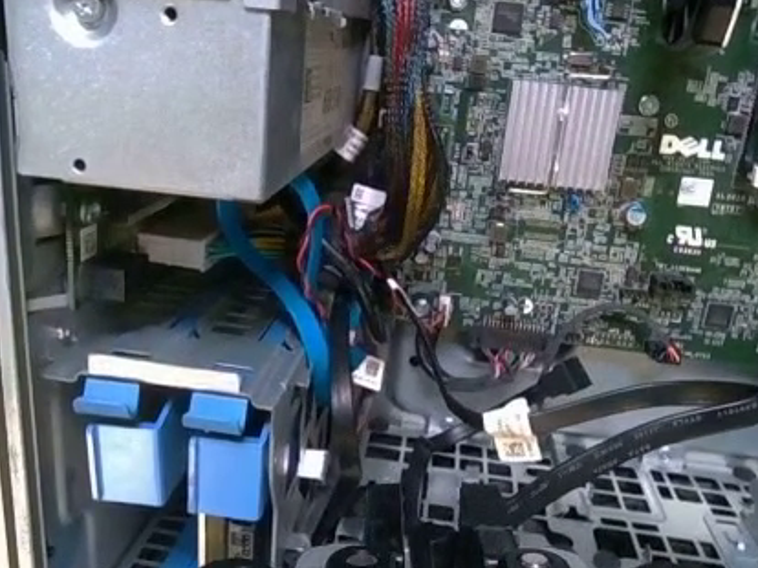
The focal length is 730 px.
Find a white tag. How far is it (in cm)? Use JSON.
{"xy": [506, 424], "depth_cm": 21.9}
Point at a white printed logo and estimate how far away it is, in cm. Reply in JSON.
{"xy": [709, 149], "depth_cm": 29.1}
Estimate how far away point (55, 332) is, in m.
0.211
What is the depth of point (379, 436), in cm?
35.5
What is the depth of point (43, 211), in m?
0.195
